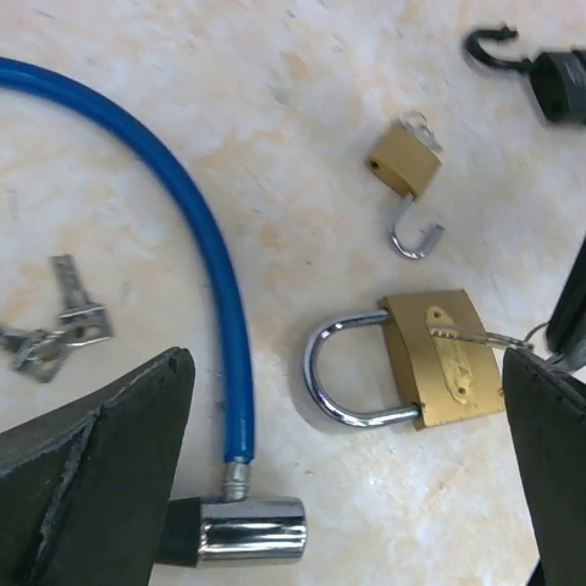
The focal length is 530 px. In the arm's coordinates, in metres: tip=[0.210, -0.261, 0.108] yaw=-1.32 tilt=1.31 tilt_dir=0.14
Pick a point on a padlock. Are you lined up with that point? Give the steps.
Padlock: at (438, 359)
Spot straight below the gripper: (269, 419)
Gap right in the picture ≈ 0.078 m
Gap up in the picture ≈ 0.031 m
Picture right, in the arm's axes = (cos(yaw), sin(yaw)) = (cos(-1.32), sin(-1.32)) = (0.248, -0.969)
Picture up, in the arm's axes = (-sin(yaw), cos(yaw)) = (0.969, 0.248)
Move = gap right × picture right + gap up × picture up = 0.078 × (0.248, -0.969) + 0.031 × (0.969, 0.248) = (0.049, -0.068) m
New position = tip + move = (0.210, -0.261) + (0.049, -0.068) = (0.259, -0.329) m
Length of the move = √(0.049² + (-0.068)²) = 0.084 m
Lined up (within 0.02 m)? 0.084 ≥ 0.02, so no
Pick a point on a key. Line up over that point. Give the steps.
Key: at (474, 338)
Spot straight below the gripper: (269, 419)
Gap right in the picture ≈ 0.099 m
Gap up in the picture ≈ 0.044 m
Picture right, in the arm's axes = (cos(yaw), sin(yaw)) = (cos(-1.32), sin(-1.32)) = (0.248, -0.969)
Picture up, in the arm's axes = (-sin(yaw), cos(yaw)) = (0.969, 0.248)
Move = gap right × picture right + gap up × picture up = 0.099 × (0.248, -0.969) + 0.044 × (0.969, 0.248) = (0.067, -0.085) m
New position = tip + move = (0.210, -0.261) + (0.067, -0.085) = (0.277, -0.346) m
Length of the move = √(0.067² + (-0.085)²) = 0.108 m
Lined up to begin with (within 0.02 m)? 0.108 ≥ 0.02, so no
